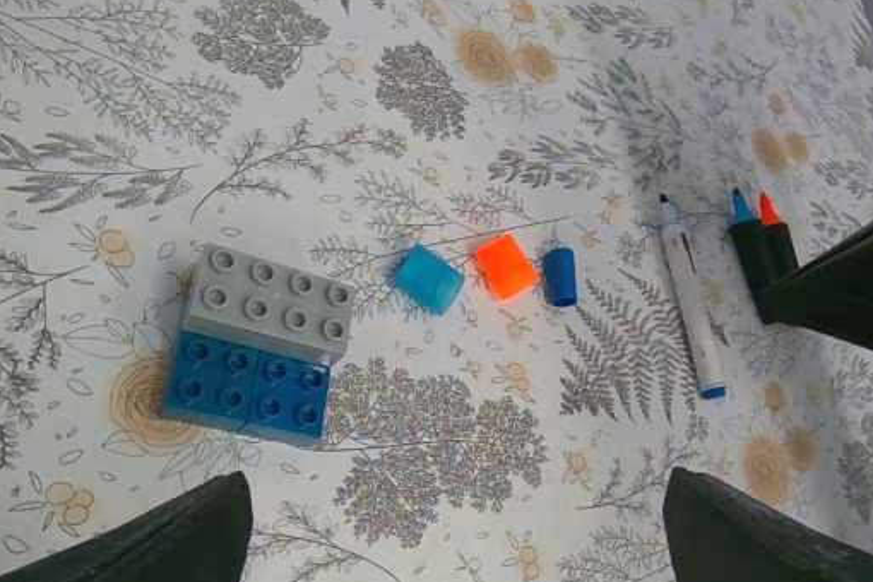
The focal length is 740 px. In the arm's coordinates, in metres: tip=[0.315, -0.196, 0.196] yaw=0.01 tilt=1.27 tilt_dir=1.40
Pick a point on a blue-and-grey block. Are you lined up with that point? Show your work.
Blue-and-grey block: pixel (259, 341)
Going straight down, the gripper lands at: (237, 573)
Error right in the image ≈ -0.008 m (measured in the arm's xy plane; from this camera angle, the point appears right of the landing spot)
Error up in the image ≈ 0.088 m
Image right, in the arm's axes = (cos(yaw), sin(yaw)) = (cos(0.01), sin(0.01)) = (1.000, 0.010)
Image up, in the arm's axes = (-sin(yaw), cos(yaw)) = (-0.010, 1.000)
Move = error right * image right + error up * image up = -0.008 * (1.000, 0.010) + 0.088 * (-0.010, 1.000) = (-0.009, 0.088) m
Target = tip + move = (0.315, -0.196) + (-0.009, 0.088) = (0.306, -0.108) m
Length of the move = sqrt((-0.009)^2 + 0.088^2) = 0.088 m
Lined up (within 0.02 m)? 0.088 >= 0.02, so no
